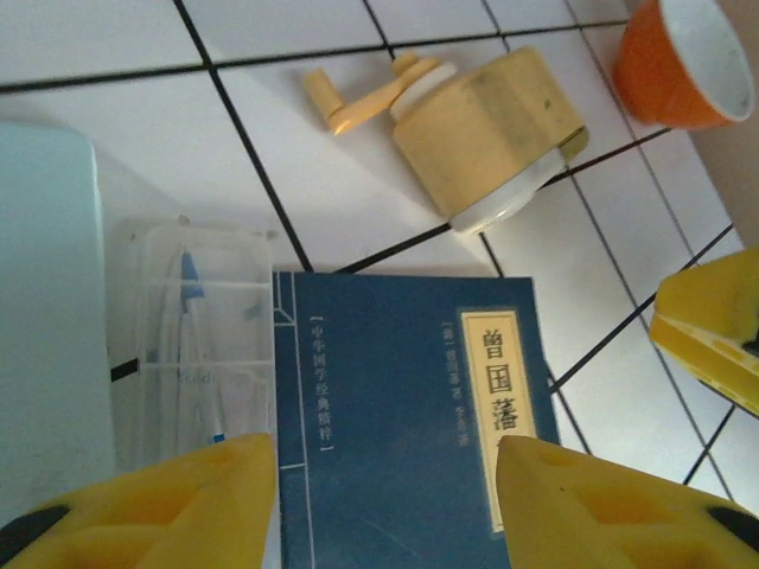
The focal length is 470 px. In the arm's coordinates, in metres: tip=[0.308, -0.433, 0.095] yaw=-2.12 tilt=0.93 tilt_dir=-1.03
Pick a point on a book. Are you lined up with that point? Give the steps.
Book: at (403, 415)
Going straight down, the gripper lands at: (254, 451)
Gap right in the picture ≈ 0.054 m
Gap up in the picture ≈ 0.013 m
Picture right, in the arm's axes = (cos(yaw), sin(yaw)) = (cos(-2.12), sin(-2.12)) = (-0.522, -0.853)
Picture up, in the arm's axes = (-sin(yaw), cos(yaw)) = (0.853, -0.522)
Move = gap right × picture right + gap up × picture up = 0.054 × (-0.522, -0.853) + 0.013 × (0.853, -0.522) = (-0.017, -0.053) m
New position = tip + move = (0.308, -0.433) + (-0.017, -0.053) = (0.291, -0.486) m
Distance to move = √((-0.017)² + (-0.053)²) = 0.056 m
Lined up (within 0.02 m)? 0.056 ≥ 0.02, so no
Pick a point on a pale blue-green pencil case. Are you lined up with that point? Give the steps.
Pale blue-green pencil case: at (48, 319)
Going straight down, the gripper lands at: (254, 451)
Gap right in the picture ≈ -0.066 m
Gap up in the picture ≈ 0.035 m
Picture right, in the arm's axes = (cos(yaw), sin(yaw)) = (cos(-2.12), sin(-2.12)) = (-0.522, -0.853)
Picture up, in the arm's axes = (-sin(yaw), cos(yaw)) = (0.853, -0.522)
Move = gap right × picture right + gap up × picture up = -0.066 × (-0.522, -0.853) + 0.035 × (0.853, -0.522) = (0.064, 0.038) m
New position = tip + move = (0.308, -0.433) + (0.064, 0.038) = (0.372, -0.395) m
Distance to move = √(0.064² + 0.038²) = 0.074 m
Lined up (within 0.02 m)? 0.074 ≥ 0.02, so no
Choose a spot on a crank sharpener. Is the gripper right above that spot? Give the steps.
Crank sharpener: at (486, 129)
Going straight down, the gripper lands at: (254, 451)
Gap right in the picture ≈ 0.073 m
Gap up in the picture ≈ 0.129 m
Picture right, in the arm's axes = (cos(yaw), sin(yaw)) = (cos(-2.12), sin(-2.12)) = (-0.522, -0.853)
Picture up, in the arm's axes = (-sin(yaw), cos(yaw)) = (0.853, -0.522)
Move = gap right × picture right + gap up × picture up = 0.073 × (-0.522, -0.853) + 0.129 × (0.853, -0.522) = (0.072, -0.130) m
New position = tip + move = (0.308, -0.433) + (0.072, -0.130) = (0.380, -0.563) m
Distance to move = √(0.072² + (-0.130)²) = 0.149 m
Lined up (within 0.02 m)? 0.149 ≥ 0.02, so no
